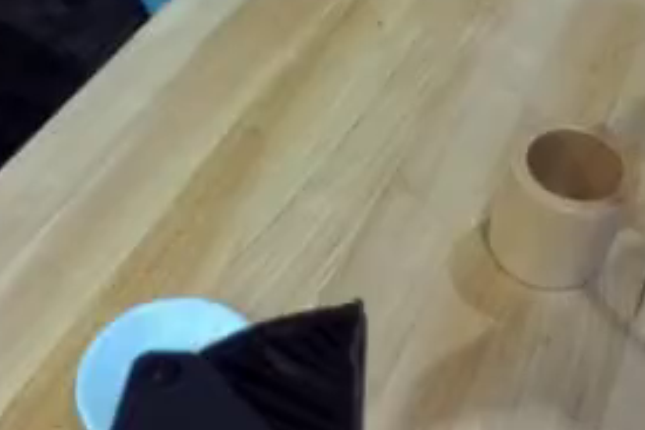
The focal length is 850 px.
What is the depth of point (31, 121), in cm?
120.7
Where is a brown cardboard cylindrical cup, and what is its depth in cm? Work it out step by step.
Location: (557, 205)
Edge pixels: (523, 282), (594, 134)
Span in pixels = √((594 − 523)² + (282 − 134)²) = 164 px
Actual span ≈ 7.6 cm
Depth = focal length × actual span ÷ span in pixels = 850 × 7.6 ÷ 164 = 39.4 cm
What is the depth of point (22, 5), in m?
1.742
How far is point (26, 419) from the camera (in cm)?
35.5
